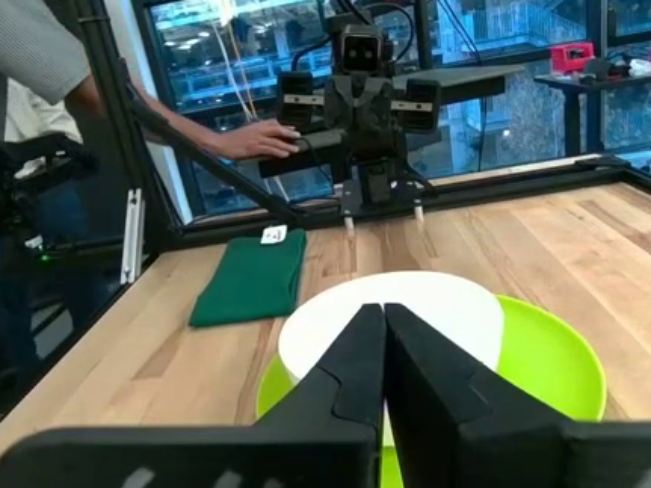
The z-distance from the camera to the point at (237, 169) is 774 mm.
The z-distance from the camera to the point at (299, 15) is 3549 mm.
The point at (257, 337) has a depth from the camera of 493 mm.
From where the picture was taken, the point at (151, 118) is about 721 mm away.
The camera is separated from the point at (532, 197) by 731 mm.
